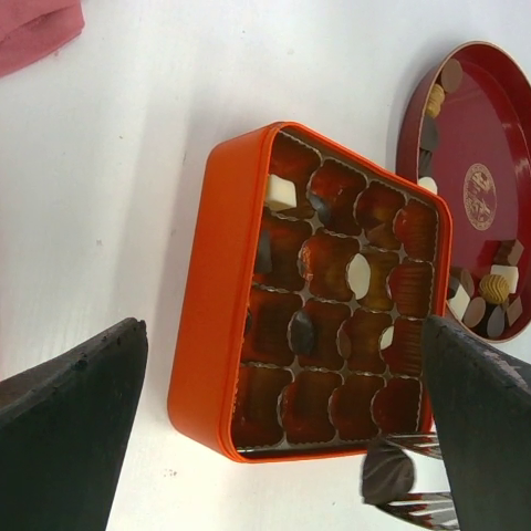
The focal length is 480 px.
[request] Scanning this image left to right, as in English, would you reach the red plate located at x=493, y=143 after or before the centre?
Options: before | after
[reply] after
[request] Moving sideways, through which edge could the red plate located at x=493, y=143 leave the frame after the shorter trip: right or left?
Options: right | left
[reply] right
